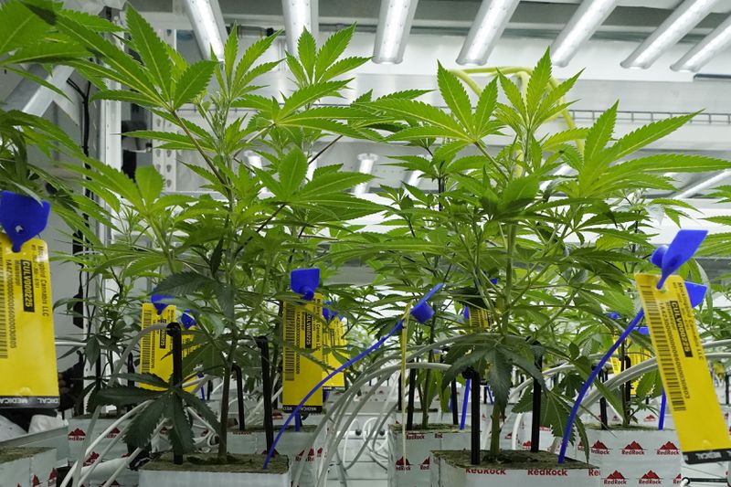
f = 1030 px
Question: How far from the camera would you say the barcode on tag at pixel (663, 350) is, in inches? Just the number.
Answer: 26.1

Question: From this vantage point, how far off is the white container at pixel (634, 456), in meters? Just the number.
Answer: 1.132

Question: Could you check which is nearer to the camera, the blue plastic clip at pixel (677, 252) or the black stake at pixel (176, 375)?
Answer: blue plastic clip

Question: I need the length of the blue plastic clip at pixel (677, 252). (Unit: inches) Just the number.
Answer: 1.9

